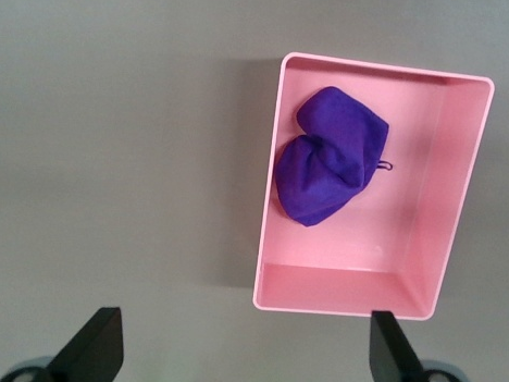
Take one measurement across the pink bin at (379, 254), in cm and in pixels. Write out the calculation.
Physical size ~ 25.4 cm
Edges: (268, 179), (462, 204)
Apparent size = sqrt((462 - 268)**2 + (204 - 179)**2) = 196 px
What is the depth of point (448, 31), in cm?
54.6
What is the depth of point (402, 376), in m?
0.11
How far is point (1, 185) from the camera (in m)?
0.57
